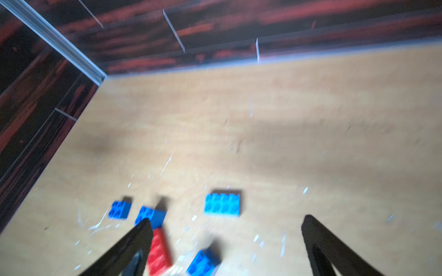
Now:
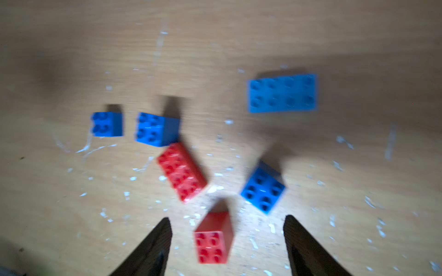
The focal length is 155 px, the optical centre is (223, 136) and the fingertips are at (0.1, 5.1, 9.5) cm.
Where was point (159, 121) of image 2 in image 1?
[151, 212]
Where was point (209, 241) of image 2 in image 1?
out of view
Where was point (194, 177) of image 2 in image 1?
[164, 257]
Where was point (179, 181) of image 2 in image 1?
[152, 259]
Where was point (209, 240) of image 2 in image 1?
out of view
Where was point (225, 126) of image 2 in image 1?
[191, 221]
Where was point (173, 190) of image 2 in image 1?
[146, 267]
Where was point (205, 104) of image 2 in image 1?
[182, 204]
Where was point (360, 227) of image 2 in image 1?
out of view
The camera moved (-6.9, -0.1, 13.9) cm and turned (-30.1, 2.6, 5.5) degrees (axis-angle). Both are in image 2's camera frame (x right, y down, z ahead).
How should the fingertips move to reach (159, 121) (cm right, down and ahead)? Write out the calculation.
Same point in image 1: (151, 212)
Lens distortion: small, but non-square pixels can throw off triangulation
Depth ~ 16.7 cm
Right of the camera ~ -7.0 cm
Down from the camera ~ -1.5 cm
From the fingertips = (right, down, depth) - fingertips = (-7.0, -1.5, 16.7) - (0.1, 5.1, 9.5) = (-7.1, -6.6, 7.2) cm
Between the fingers? no
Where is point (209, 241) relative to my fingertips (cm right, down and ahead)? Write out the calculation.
Same point in image 1: out of view, so can't triangulate
Depth ~ 15.5 cm
Right of the camera ~ -1.5 cm
Down from the camera ~ 9.8 cm
From the fingertips = (right, down, depth) - fingertips = (-1.5, 9.8, 15.5) - (0.1, 5.1, 9.5) = (-1.6, 4.7, 6.0) cm
Between the fingers? no
